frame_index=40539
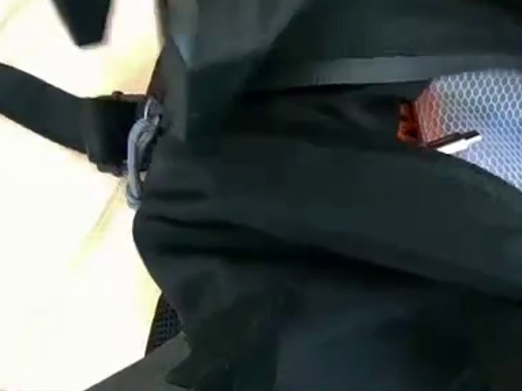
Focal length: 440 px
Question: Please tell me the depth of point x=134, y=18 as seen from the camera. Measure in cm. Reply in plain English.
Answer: Estimated at 23.4cm.

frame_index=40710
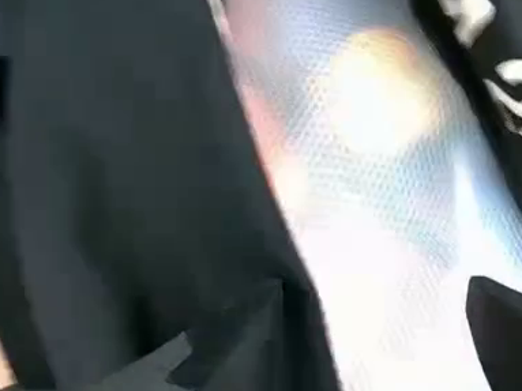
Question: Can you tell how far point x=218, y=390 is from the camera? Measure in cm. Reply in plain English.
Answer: Maybe 6.4cm.

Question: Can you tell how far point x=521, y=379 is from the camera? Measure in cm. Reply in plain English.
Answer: About 7.4cm from the camera.

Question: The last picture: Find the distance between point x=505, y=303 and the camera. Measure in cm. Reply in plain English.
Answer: I'd say 8.0cm.

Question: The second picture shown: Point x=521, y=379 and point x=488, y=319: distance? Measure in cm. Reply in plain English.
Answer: Just about 1.5cm.

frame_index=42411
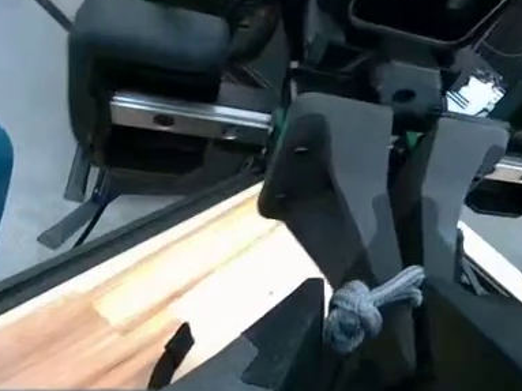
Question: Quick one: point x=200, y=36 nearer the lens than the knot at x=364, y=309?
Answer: no

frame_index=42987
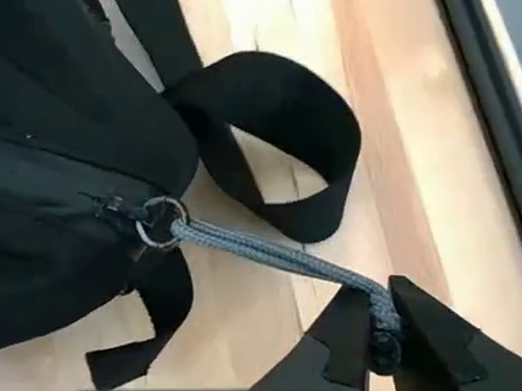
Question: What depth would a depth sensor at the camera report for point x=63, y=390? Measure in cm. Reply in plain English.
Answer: Roughly 24.1cm from the viewpoint.

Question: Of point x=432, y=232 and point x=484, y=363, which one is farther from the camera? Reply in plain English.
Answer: That would be point x=432, y=232.

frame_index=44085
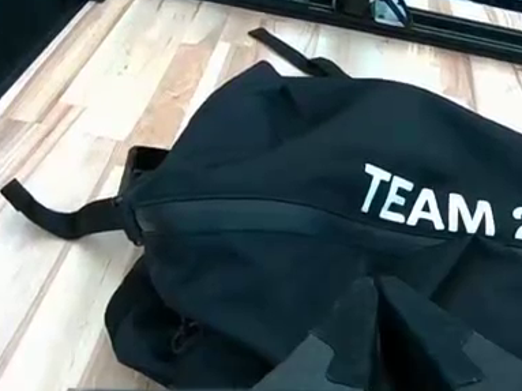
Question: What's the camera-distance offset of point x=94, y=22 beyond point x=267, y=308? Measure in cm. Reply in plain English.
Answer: Point x=94, y=22 sits 39.4cm further back.

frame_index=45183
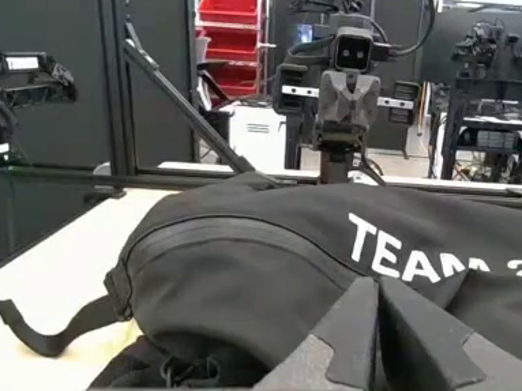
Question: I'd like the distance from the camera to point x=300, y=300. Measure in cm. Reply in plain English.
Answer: 22.9cm.

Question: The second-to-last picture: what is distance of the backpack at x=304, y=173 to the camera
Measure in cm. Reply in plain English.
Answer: The camera is 26.2cm from the backpack at x=304, y=173.

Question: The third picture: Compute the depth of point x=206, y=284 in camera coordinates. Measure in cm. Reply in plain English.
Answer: Estimated at 35.7cm.

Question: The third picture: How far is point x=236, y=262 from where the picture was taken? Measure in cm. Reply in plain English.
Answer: 38.7cm, roughly.

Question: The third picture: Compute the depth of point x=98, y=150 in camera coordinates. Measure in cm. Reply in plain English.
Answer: Roughly 15.5cm.

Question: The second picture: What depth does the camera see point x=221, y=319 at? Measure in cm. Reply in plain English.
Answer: 8.1cm.

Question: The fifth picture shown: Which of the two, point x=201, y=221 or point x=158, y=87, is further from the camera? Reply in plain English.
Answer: Point x=158, y=87, by depth.

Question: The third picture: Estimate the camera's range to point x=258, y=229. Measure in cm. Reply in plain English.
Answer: 43.0cm or so.

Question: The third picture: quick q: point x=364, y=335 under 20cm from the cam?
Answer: yes

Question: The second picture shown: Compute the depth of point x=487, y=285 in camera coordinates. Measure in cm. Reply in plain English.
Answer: The camera is 9.0cm from point x=487, y=285.

